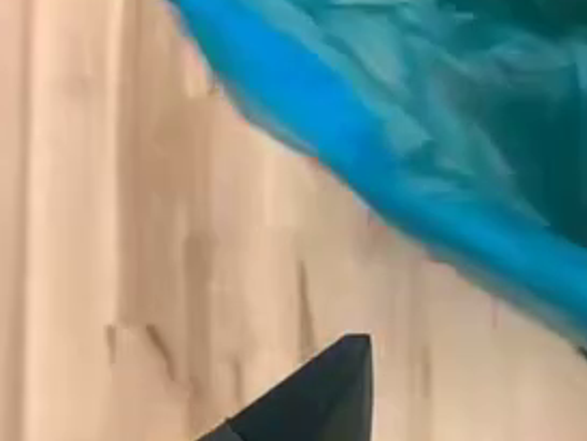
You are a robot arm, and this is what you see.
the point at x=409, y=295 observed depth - 376 millimetres
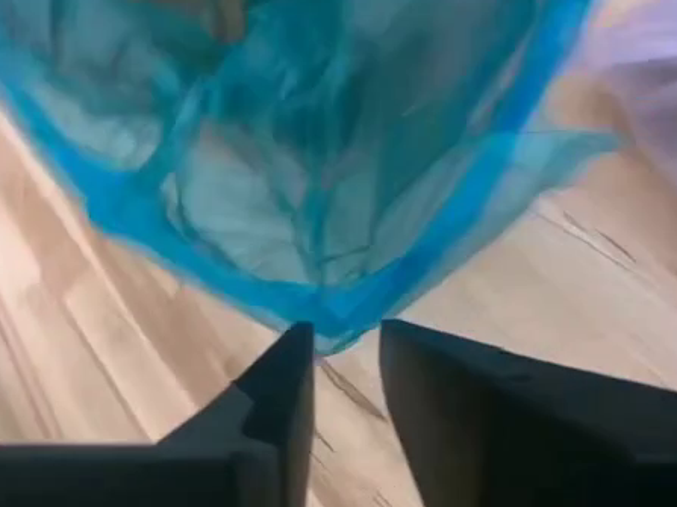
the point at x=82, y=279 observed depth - 440 millimetres
